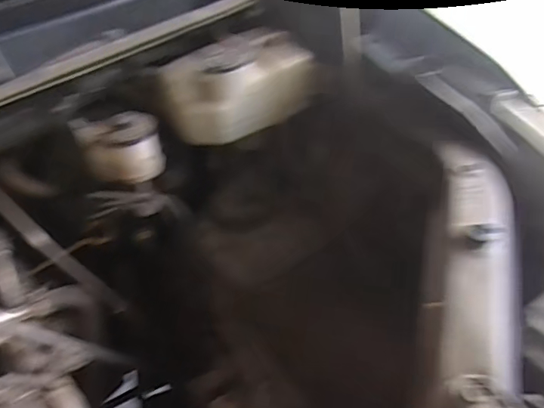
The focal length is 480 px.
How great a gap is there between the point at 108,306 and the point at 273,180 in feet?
0.914

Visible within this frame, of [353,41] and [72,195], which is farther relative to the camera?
[72,195]

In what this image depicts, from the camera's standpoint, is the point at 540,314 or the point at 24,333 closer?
the point at 540,314

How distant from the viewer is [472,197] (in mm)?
410

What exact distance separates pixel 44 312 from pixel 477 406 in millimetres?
492

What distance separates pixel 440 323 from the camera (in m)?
0.346

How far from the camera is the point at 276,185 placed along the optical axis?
0.645 meters

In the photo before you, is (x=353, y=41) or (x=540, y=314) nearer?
(x=540, y=314)

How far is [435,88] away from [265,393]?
14.07 inches

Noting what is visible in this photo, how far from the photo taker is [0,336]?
0.531 metres

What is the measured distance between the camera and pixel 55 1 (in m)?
0.565

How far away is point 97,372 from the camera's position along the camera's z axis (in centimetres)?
68.1

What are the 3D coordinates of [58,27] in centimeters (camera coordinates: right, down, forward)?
(-23.7, -19.5, 52.1)

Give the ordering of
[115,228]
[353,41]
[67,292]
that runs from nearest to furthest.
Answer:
[353,41] < [67,292] < [115,228]

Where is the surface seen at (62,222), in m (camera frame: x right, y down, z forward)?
(-0.311, 0.027, 0.698)

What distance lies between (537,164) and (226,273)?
0.364m

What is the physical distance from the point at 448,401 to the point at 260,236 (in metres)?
0.349

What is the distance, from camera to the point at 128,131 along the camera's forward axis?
1.794 ft

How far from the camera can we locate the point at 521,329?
362mm

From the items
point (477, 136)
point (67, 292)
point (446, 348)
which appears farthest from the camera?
point (67, 292)

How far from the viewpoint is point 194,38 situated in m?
0.663

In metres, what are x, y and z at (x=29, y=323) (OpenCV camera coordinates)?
(-0.295, 0.145, 0.570)

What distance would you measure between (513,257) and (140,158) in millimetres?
396
